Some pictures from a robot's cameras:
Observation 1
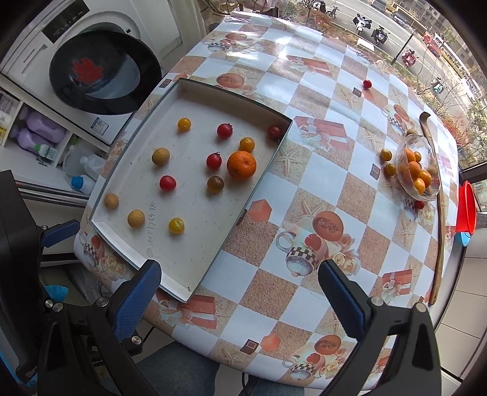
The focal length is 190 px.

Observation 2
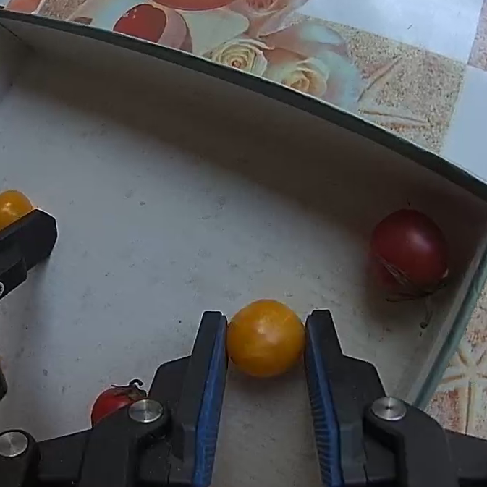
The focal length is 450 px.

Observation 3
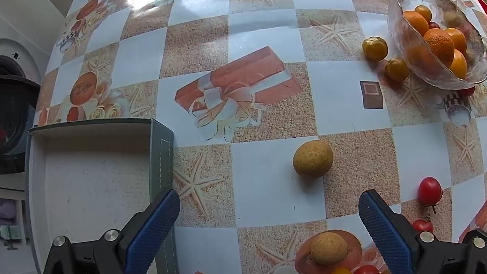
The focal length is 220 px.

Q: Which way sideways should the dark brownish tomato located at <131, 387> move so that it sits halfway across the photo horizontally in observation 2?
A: right
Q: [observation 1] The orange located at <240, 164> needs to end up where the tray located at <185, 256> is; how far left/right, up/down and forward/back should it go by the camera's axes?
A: left: 8.0 cm / down: 12.5 cm / forward: 1.9 cm
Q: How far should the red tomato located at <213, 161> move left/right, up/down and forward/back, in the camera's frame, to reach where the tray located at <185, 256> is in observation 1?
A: left: 4.3 cm / down: 13.3 cm / forward: 0.6 cm
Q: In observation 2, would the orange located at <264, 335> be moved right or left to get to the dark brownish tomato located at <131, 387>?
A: left
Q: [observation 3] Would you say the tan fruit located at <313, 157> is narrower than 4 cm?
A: yes
